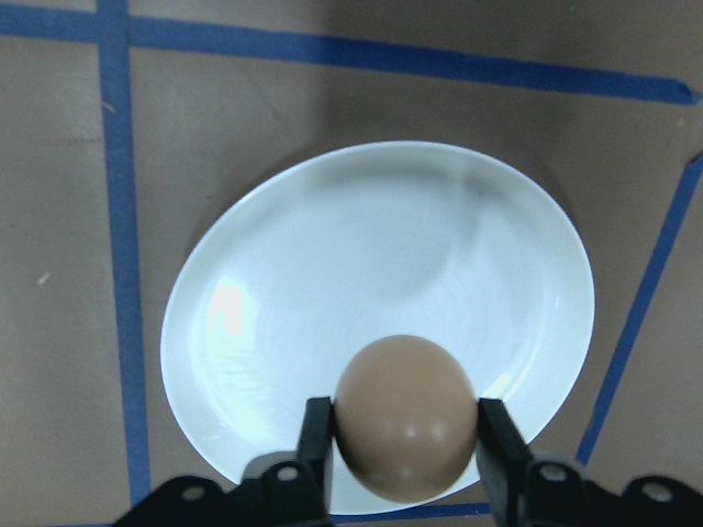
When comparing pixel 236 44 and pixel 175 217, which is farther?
pixel 175 217

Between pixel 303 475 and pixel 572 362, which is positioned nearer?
pixel 303 475

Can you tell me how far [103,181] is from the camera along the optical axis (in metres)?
0.189

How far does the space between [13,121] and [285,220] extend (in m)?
0.099

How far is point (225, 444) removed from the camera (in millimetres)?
237

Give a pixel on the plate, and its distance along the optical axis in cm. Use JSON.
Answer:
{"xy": [363, 251], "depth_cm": 21.2}

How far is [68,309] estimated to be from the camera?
0.676 feet

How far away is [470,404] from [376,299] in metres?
0.091

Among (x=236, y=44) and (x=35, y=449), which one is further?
(x=35, y=449)

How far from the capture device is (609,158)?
0.710 ft

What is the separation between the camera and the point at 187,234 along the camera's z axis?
0.661 ft

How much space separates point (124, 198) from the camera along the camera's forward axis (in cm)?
19.2

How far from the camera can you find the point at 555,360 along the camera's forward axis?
0.243m

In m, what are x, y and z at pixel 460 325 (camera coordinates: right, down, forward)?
(0.048, 0.029, 0.235)

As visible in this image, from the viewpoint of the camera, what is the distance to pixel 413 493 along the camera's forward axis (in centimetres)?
13.1

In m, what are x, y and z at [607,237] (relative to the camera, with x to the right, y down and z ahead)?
(0.115, -0.012, 0.232)

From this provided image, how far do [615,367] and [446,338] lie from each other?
0.100 metres

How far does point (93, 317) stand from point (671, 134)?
0.255 metres

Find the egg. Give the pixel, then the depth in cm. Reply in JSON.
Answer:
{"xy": [405, 415], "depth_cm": 12.9}
